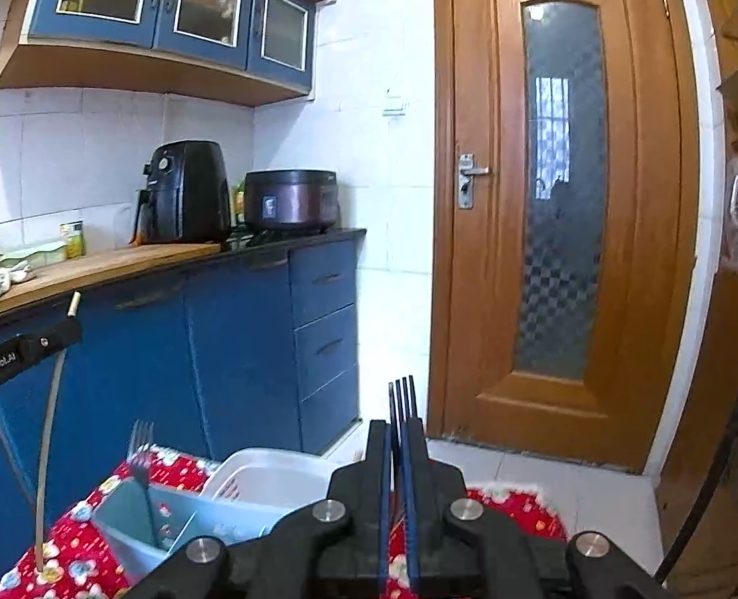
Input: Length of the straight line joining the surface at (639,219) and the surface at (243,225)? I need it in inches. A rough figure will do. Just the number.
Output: 51
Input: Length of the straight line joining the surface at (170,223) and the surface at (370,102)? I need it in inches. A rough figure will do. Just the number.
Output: 32
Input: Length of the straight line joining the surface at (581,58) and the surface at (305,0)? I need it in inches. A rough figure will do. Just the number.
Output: 40
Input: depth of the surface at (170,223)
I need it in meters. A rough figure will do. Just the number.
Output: 0.97
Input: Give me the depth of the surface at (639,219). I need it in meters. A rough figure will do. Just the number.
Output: 1.03
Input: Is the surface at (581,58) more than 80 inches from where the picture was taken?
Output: no
